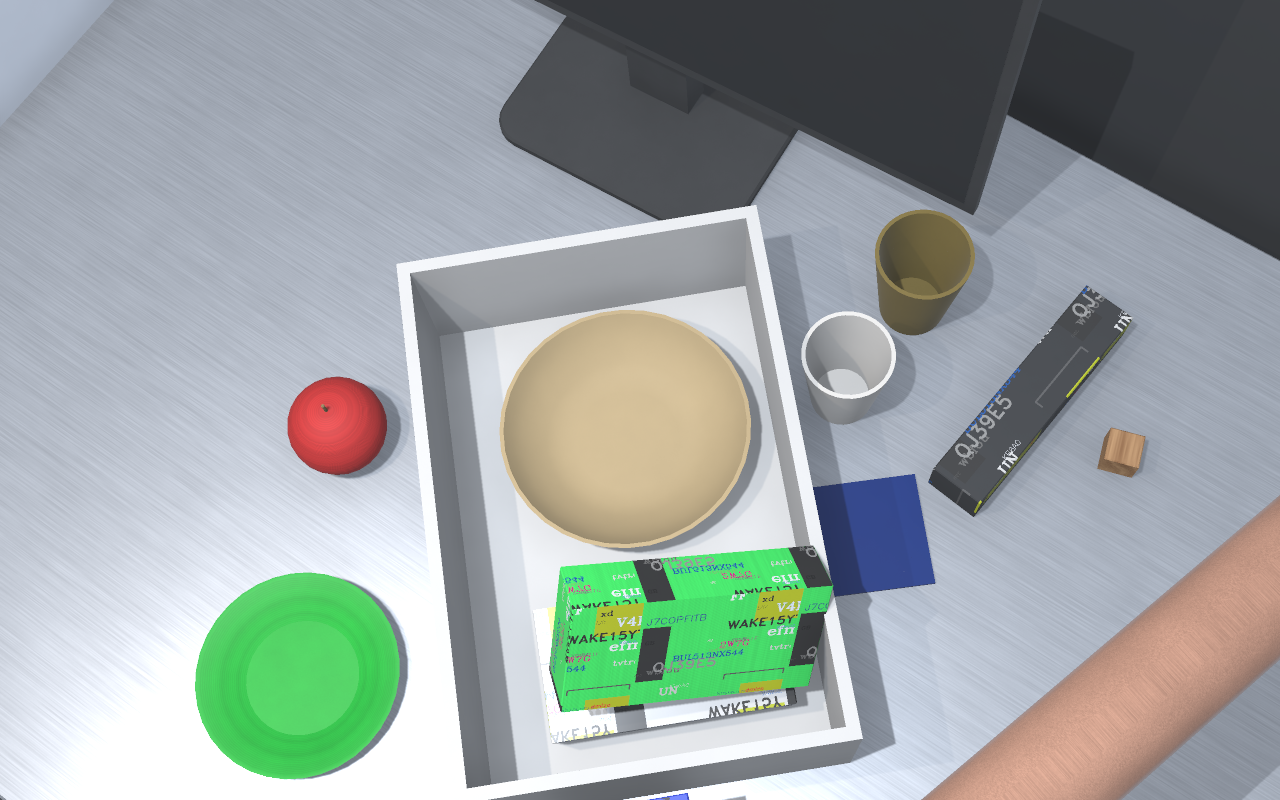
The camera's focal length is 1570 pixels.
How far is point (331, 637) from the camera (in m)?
1.144
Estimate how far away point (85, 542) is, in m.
1.185
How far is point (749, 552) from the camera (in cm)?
101.4
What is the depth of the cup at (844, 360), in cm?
113.0
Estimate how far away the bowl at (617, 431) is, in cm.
116.6
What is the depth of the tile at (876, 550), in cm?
117.0
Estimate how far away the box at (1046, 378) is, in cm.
119.1
